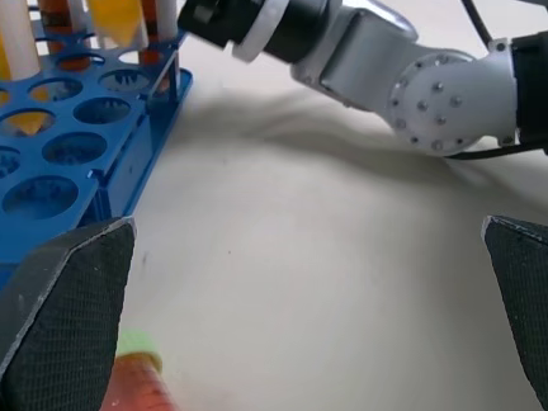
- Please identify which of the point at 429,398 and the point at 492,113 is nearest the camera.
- The point at 429,398.
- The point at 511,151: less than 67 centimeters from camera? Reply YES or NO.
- YES.
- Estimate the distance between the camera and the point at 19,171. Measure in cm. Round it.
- 21 centimeters.
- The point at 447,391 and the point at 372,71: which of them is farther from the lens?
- The point at 372,71.
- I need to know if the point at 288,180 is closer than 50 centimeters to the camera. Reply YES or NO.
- YES.
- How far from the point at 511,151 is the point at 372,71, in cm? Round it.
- 9 centimeters.
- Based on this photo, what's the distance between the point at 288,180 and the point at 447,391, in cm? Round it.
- 14 centimeters.
